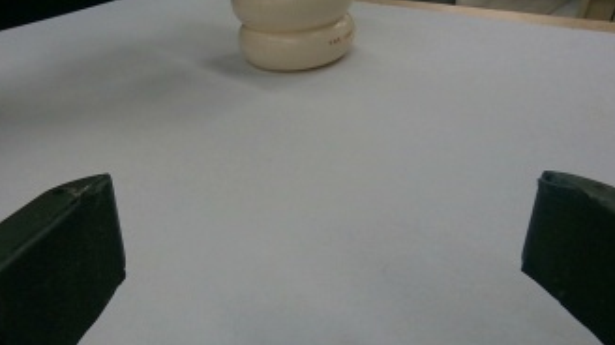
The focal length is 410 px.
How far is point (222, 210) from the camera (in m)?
0.21
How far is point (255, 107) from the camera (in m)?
0.29
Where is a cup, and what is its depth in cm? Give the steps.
Location: (295, 17)
Edges: (239, 20), (351, 20)
Apparent span = 351 - 239 = 112 px
True span ≈ 9.2 cm
Depth = focal length × true span / apparent span = 410 × 9.2 / 112 = 33.7 cm
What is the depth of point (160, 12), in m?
0.55
